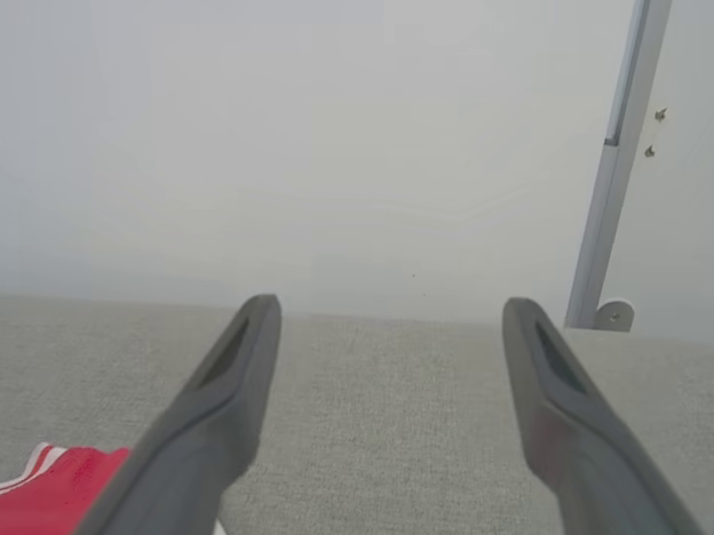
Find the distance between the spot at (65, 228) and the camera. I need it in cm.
Approximately 56.0 cm

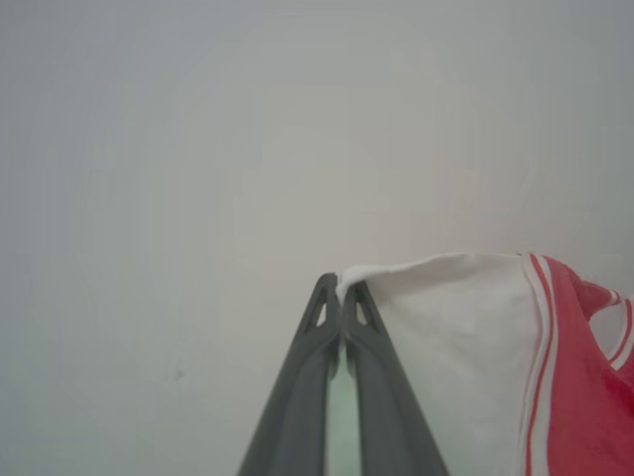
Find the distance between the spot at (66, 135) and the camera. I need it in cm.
Approximately 30.7 cm

